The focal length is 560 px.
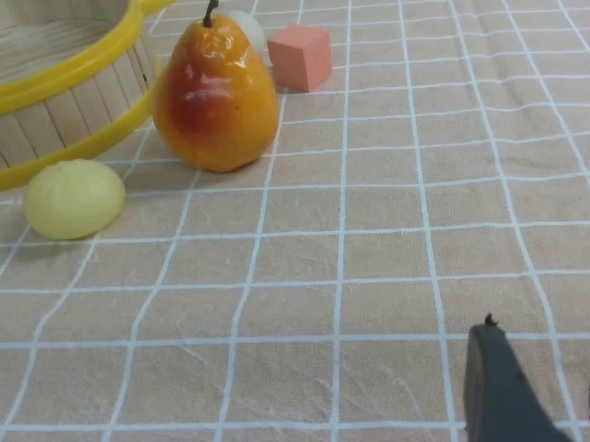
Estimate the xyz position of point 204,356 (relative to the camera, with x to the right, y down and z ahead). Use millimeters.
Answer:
(-42, 64, 263)

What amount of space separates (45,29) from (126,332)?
34.3 cm

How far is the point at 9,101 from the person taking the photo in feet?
1.169

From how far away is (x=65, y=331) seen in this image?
288 millimetres

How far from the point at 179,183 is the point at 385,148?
13.7 cm

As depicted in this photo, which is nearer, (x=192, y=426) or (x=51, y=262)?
(x=192, y=426)

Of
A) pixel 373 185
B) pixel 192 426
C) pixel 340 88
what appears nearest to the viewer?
pixel 192 426

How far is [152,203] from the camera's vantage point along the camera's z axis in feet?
1.171

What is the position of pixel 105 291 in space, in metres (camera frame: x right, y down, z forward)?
(-0.101, 0.038, 0.305)

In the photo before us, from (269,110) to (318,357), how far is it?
0.543ft

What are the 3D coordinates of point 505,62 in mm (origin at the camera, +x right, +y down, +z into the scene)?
(164, -123, 429)

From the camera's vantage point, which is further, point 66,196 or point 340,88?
point 340,88

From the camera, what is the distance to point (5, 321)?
0.981 ft

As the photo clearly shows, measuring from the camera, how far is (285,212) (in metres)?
0.332

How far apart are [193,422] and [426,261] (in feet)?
0.450

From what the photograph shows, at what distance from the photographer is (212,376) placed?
0.836 feet

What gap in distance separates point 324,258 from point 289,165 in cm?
9.1

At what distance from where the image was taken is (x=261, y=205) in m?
0.340

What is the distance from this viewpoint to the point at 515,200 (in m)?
0.314

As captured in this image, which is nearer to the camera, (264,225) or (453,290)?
(453,290)

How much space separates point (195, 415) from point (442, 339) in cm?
11.4

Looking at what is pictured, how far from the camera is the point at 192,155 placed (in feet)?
1.150

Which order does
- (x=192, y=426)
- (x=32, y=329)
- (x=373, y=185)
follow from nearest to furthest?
(x=192, y=426) < (x=32, y=329) < (x=373, y=185)
